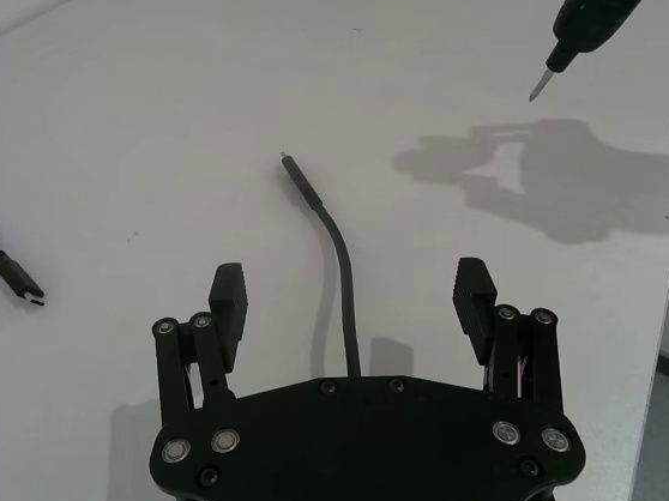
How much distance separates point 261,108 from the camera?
301mm

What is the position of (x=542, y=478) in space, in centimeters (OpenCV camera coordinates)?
(4.3, 4.7, 9.6)

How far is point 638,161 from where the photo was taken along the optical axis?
26.3 centimetres

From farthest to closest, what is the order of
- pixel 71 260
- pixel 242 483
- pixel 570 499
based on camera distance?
pixel 71 260
pixel 570 499
pixel 242 483

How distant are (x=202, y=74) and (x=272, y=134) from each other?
0.087 metres

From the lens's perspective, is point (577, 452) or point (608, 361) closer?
point (577, 452)

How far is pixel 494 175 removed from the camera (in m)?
0.258

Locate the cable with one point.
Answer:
[347, 276]

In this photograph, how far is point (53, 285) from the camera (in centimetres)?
21.7

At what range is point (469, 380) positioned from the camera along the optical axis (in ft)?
0.614

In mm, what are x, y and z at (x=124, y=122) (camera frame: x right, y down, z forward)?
(-131, -80, 293)

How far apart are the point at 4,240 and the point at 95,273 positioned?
57 mm

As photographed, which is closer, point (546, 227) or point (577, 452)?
point (577, 452)

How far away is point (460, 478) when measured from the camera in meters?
0.096

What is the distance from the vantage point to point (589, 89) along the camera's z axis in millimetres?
308

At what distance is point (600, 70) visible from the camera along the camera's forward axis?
32.2cm

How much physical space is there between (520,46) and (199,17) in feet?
0.827

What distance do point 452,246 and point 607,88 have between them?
7.11 inches
